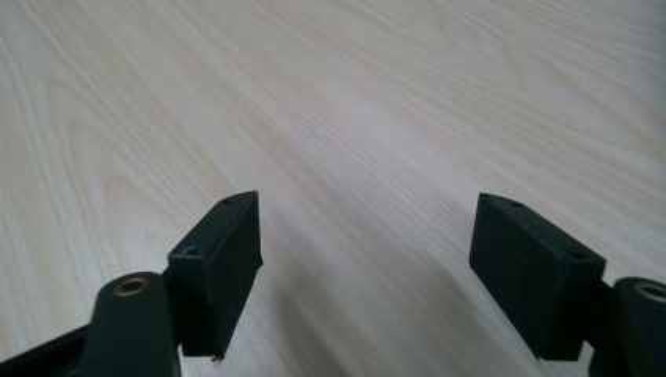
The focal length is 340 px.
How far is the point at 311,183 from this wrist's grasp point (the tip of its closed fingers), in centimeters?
3.0

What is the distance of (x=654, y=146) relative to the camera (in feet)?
0.440

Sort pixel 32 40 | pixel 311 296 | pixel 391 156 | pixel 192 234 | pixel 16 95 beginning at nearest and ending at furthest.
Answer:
1. pixel 192 234
2. pixel 311 296
3. pixel 391 156
4. pixel 16 95
5. pixel 32 40

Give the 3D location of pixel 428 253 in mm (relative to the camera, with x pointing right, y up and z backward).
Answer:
(33, -22, -117)

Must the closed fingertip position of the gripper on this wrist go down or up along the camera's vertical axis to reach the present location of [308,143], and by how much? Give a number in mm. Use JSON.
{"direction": "up", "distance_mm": 28}

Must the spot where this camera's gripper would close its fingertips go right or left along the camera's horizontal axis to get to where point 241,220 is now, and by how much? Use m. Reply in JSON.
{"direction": "left", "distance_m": 0.030}

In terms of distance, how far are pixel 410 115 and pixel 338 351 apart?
9.9cm

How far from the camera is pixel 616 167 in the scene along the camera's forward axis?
0.130 m

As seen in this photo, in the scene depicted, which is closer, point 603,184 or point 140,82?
point 603,184

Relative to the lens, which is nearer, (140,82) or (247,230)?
(247,230)

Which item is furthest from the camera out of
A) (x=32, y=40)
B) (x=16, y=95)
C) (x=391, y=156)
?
(x=32, y=40)

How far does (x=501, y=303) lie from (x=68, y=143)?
0.602 ft

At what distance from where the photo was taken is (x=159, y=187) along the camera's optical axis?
13.7cm

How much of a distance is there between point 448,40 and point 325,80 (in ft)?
0.224

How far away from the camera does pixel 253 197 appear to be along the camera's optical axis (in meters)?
0.092

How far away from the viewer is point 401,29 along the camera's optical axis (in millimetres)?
181

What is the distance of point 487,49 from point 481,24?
2.1cm

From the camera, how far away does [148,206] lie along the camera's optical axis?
5.23 inches

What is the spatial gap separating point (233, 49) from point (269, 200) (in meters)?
0.097

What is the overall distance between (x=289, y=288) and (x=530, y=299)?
0.070 metres

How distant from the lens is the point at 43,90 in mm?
172

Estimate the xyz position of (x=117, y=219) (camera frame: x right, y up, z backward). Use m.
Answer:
(-0.083, -0.011, -0.131)

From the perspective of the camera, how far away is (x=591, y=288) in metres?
0.066

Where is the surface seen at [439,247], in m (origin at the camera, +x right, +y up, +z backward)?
(0.037, -0.020, -0.118)

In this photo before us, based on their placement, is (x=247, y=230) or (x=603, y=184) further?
(x=603, y=184)

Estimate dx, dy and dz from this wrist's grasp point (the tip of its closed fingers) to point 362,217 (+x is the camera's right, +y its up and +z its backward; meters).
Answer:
(0.002, -0.002, -0.013)

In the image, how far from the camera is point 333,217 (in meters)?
0.126
